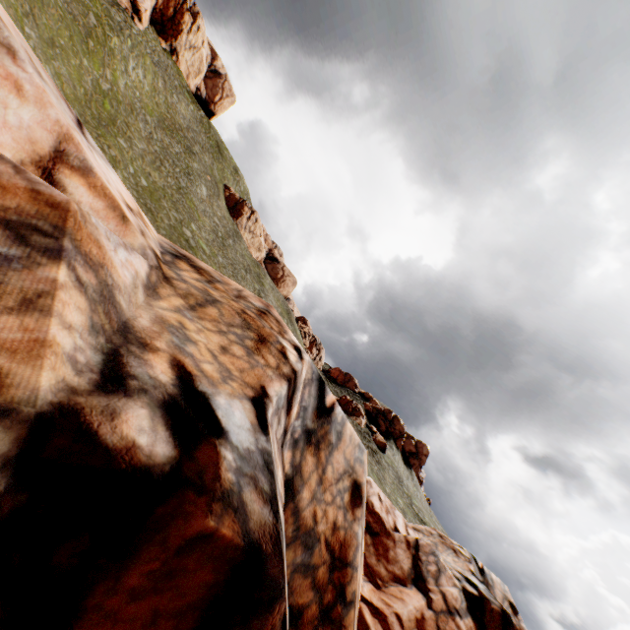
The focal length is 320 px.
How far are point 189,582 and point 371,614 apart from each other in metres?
10.3

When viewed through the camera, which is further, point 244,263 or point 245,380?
point 244,263

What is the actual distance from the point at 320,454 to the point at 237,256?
44.0 m

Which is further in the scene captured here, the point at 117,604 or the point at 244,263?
the point at 244,263

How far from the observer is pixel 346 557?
19.5ft

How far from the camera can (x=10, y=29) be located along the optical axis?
10.2 feet

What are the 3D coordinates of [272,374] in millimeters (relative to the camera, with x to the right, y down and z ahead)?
(-622, 866, 4578)

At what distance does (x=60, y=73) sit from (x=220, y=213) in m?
30.4

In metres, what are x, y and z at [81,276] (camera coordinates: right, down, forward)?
(-1.90, -0.32, 2.56)

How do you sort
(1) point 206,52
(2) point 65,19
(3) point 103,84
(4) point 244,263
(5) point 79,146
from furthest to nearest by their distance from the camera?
(1) point 206,52, (4) point 244,263, (3) point 103,84, (2) point 65,19, (5) point 79,146

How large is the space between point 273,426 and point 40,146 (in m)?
4.05

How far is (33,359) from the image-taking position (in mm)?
2029

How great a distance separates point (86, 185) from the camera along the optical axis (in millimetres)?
3518

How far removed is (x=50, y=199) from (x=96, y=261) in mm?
560

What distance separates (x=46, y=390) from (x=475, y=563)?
2079 centimetres

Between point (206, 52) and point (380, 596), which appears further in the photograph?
point (206, 52)

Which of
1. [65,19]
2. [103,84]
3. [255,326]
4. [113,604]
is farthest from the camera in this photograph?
[103,84]

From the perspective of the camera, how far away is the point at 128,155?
28.0m

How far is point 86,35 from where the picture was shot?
25.8m

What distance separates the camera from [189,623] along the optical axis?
2.26 metres

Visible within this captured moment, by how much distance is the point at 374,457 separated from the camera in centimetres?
4994

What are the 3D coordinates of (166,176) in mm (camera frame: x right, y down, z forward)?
(-16446, -15353, 34969)

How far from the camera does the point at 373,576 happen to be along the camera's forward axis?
36.1 feet
